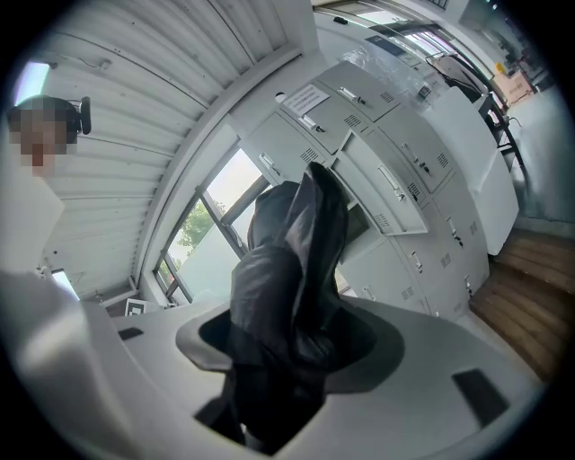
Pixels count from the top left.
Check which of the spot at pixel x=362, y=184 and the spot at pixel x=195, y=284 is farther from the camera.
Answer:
the spot at pixel x=195, y=284
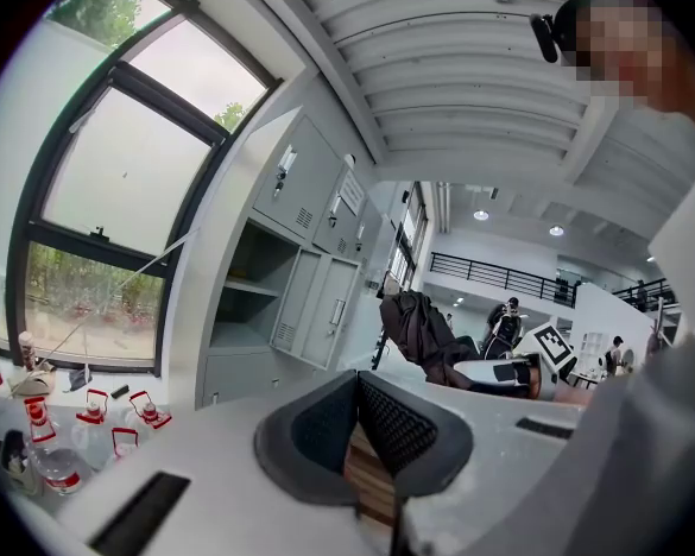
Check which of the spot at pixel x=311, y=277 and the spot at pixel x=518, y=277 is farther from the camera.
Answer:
the spot at pixel x=518, y=277
